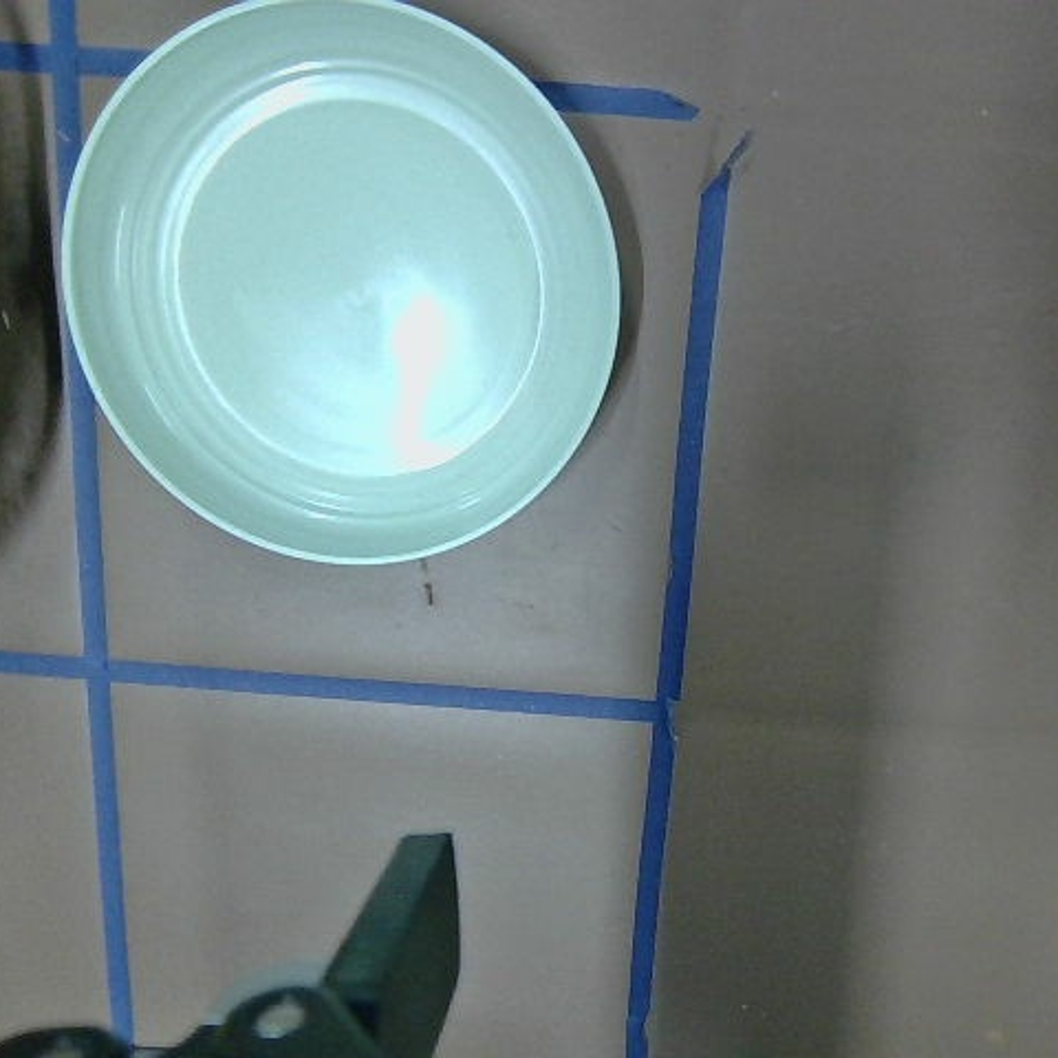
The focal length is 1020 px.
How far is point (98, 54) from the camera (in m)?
0.368
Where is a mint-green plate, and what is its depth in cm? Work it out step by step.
Position in the image: (340, 263)
Opposite edges: (65, 282), (618, 282)
Size in pixels = 618 − 65 = 553 px
Real size ≈ 19.8 cm
Distance = focal length × real size ÷ size in pixels = 1020 × 19.8 ÷ 553 = 36.5 cm
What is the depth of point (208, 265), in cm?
38.1
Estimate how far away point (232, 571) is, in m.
0.415
